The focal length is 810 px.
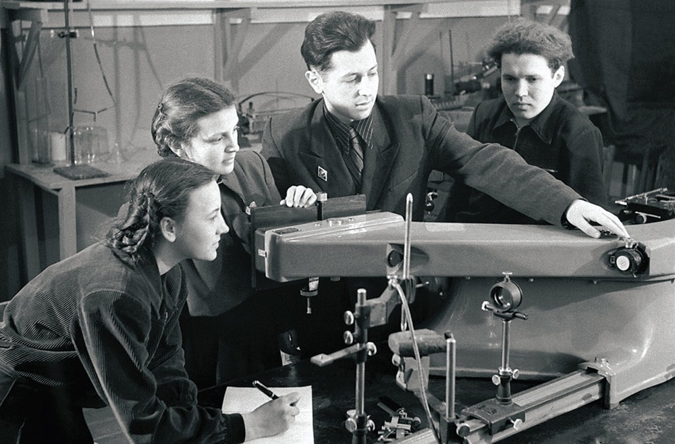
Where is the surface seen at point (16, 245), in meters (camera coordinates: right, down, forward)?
(-1.32, 0.10, 3.34)

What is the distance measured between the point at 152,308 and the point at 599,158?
1693 mm

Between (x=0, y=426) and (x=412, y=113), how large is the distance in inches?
54.4

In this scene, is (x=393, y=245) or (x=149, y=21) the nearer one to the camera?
(x=393, y=245)

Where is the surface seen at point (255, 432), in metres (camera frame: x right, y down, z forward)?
(-0.16, 0.40, 1.55)

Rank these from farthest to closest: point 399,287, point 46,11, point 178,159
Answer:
point 46,11 > point 178,159 > point 399,287

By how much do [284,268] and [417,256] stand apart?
0.28m

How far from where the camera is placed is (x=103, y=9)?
345 cm

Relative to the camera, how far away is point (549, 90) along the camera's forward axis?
258 centimetres

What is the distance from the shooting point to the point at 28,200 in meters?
3.35

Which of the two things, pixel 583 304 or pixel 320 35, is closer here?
pixel 583 304

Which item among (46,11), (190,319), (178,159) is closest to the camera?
(178,159)

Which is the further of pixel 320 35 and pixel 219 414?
pixel 320 35

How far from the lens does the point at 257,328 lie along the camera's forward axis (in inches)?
88.4

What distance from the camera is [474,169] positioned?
2.28 metres

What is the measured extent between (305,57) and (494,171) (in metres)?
0.61

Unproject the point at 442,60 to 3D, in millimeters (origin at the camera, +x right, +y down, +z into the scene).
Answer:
(406, -625, 3135)

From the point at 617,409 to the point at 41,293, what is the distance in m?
1.18

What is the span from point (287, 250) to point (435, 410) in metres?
0.47

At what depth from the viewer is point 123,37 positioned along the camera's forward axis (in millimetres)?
3549

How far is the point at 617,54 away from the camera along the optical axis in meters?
3.17

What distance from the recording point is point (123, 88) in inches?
141

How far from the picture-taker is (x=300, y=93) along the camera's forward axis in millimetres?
3238
